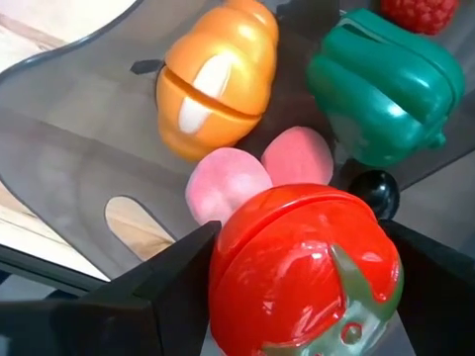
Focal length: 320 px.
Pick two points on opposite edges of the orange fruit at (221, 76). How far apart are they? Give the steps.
True size ≈ 6.5 cm
Opposite edges: (161, 138), (276, 22)
Size in pixels = √((276 − 161)² + (138 − 22)²) = 163 px
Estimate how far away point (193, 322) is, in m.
0.08
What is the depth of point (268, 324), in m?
0.07
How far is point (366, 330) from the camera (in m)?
0.08
